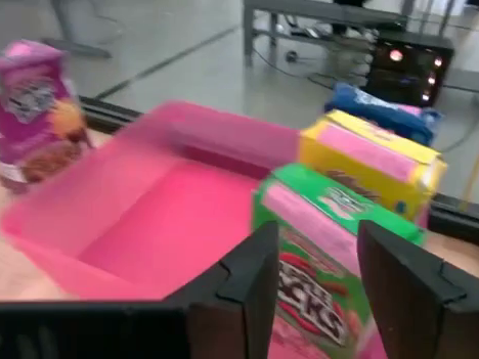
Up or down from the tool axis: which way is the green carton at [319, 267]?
Shift down.

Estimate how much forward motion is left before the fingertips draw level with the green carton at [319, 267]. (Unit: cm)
Roughly 3.1cm ahead of the tips.

